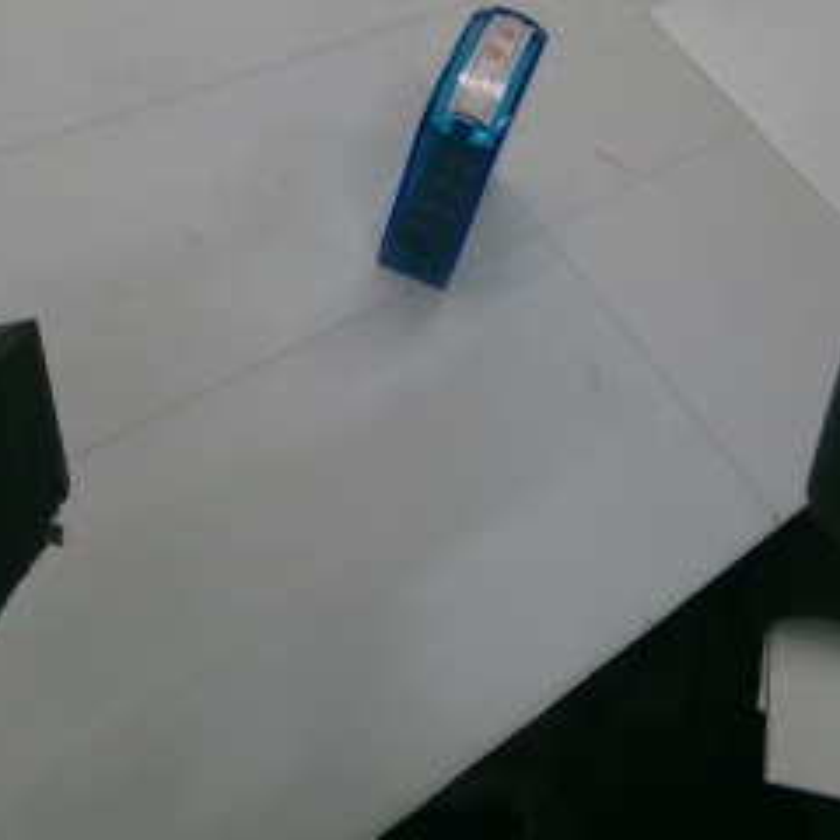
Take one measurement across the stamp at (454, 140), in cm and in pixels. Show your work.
True span ≈ 1.9 cm
Edges: (418, 126), (496, 157)
Apparent span = √((496 − 418)² + (157 − 126)²) = 84 px
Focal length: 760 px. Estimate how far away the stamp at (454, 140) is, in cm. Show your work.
Distance = focal length × true span ÷ apparent span = 760 × 1.9 ÷ 84 = 17.2 cm
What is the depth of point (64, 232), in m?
0.201
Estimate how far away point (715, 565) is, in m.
0.194
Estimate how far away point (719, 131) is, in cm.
26.2
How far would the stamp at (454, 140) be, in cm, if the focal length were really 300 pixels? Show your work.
Distance = focal length × true span ÷ apparent span = 300 × 1.9 ÷ 84 = 6.8 cm
